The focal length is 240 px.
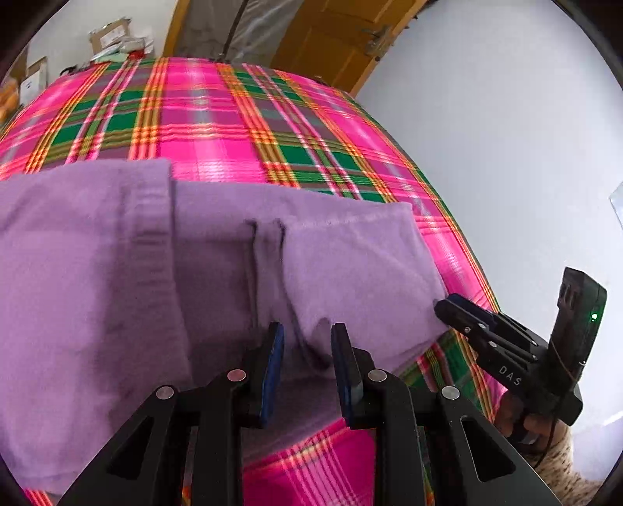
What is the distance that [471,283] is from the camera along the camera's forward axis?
289mm

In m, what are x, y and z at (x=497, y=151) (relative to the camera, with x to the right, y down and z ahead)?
(0.710, -0.444, 0.620)

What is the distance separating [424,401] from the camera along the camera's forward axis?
0.068 m

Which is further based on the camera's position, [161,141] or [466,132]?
[466,132]

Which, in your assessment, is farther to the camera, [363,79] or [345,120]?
[363,79]

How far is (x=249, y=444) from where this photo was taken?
96mm

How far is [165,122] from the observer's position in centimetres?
18.9

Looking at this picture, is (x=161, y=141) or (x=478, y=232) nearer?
(x=161, y=141)

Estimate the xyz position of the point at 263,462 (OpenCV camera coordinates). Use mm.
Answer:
(-26, 107, 99)

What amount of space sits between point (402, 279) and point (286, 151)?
0.595 ft

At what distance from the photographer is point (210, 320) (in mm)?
116

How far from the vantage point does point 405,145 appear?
3.169 feet

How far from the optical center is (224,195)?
5.90 inches

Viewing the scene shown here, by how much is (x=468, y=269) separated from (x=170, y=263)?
367mm

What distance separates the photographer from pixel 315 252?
0.160 metres

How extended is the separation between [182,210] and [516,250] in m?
0.995

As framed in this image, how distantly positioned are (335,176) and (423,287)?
15.3 centimetres
